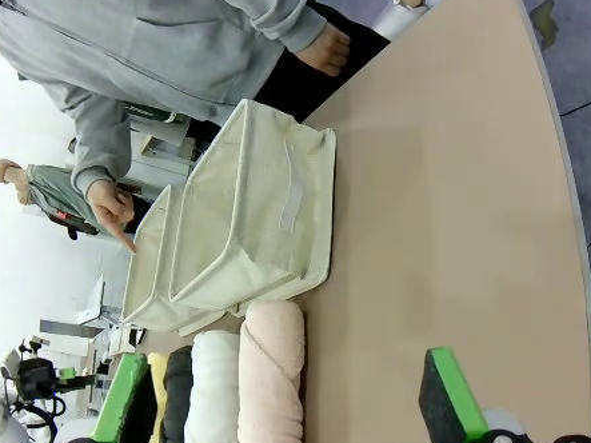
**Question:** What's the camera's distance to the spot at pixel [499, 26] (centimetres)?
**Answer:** 41.6

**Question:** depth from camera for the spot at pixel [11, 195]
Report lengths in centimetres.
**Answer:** 503.4

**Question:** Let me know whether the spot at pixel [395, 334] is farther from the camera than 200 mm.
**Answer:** Yes.

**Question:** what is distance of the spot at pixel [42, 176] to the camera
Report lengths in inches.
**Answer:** 100.0

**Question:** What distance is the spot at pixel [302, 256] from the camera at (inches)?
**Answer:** 22.4

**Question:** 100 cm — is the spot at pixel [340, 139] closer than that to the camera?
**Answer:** Yes.

